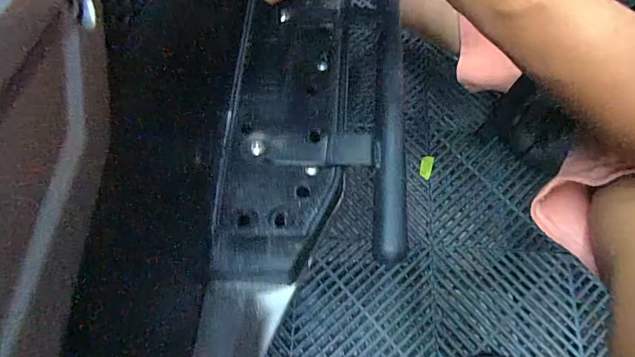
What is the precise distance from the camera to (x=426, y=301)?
1.936 ft

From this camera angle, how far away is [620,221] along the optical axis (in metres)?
0.266

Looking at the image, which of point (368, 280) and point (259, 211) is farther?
point (368, 280)

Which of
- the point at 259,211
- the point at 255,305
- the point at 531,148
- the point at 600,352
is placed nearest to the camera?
the point at 255,305

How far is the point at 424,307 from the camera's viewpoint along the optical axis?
587 millimetres

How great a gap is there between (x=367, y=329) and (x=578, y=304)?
30.5cm

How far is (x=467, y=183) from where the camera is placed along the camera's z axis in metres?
0.656

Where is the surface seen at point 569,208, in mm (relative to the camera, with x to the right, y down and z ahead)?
(223, 27, 361)

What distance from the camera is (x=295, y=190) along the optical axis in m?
0.313

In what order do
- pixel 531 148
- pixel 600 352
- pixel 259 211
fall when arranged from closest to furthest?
pixel 259 211 → pixel 600 352 → pixel 531 148

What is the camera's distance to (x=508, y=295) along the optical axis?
23.43 inches

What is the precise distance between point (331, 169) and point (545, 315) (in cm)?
45.8

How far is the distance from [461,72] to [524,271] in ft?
1.053

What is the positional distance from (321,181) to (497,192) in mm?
439

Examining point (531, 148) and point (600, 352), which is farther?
point (531, 148)

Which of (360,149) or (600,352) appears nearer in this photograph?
(360,149)

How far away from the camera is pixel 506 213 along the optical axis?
636 mm

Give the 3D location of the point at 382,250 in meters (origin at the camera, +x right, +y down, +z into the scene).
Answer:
(0.099, 0.110, 0.619)

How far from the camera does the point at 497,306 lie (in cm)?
59.0

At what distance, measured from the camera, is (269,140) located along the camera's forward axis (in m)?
0.333

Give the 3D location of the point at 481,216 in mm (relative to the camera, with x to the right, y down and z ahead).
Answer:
(257, 59, 638)

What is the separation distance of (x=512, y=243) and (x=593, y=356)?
0.582 feet

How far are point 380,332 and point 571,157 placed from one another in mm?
330
